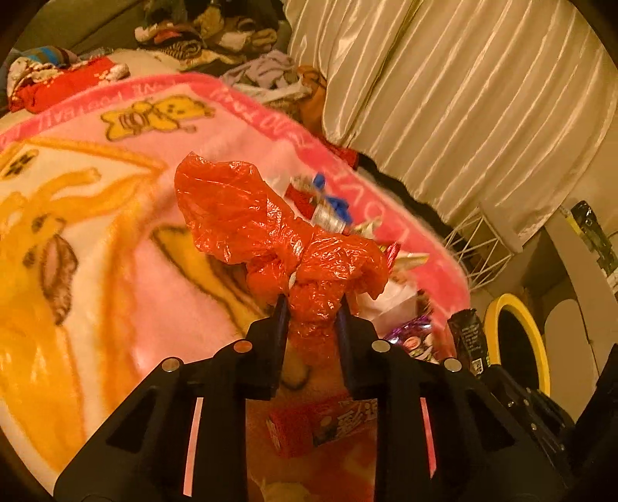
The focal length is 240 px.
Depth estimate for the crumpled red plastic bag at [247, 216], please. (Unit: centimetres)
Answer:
11.5 cm
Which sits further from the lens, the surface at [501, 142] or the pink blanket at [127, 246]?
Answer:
the surface at [501, 142]
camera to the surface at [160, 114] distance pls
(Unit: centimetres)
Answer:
31.6 cm
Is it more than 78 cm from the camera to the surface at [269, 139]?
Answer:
no
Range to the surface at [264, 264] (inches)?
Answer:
4.6 in
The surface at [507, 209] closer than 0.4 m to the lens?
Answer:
no
